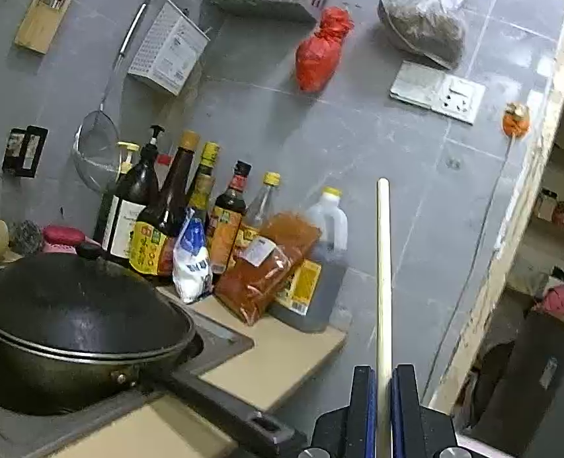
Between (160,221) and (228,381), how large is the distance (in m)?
0.32

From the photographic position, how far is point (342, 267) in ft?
2.34

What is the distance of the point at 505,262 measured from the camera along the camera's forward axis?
2.200ft

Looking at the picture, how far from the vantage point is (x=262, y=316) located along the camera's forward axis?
0.71 meters

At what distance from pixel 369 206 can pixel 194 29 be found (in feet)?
1.65

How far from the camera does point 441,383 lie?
2.283ft

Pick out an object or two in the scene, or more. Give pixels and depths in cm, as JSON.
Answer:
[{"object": "black wok", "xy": [79, 325], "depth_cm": 36.9}]

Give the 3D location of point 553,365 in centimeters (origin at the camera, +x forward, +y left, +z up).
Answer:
(95.5, -79.1, -40.1)

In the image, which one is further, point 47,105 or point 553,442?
point 553,442

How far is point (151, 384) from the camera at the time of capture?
34.7 cm

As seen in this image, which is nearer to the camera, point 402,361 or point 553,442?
point 402,361

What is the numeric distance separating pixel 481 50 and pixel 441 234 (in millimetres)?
386

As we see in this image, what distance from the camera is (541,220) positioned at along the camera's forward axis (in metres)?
1.71

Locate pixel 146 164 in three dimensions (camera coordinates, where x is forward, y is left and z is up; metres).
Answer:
(0.723, 0.256, 0.122)

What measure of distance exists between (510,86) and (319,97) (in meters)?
0.38

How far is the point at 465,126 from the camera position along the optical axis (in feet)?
2.27

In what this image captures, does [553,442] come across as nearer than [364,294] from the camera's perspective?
No

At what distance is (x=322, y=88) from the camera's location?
2.620 feet
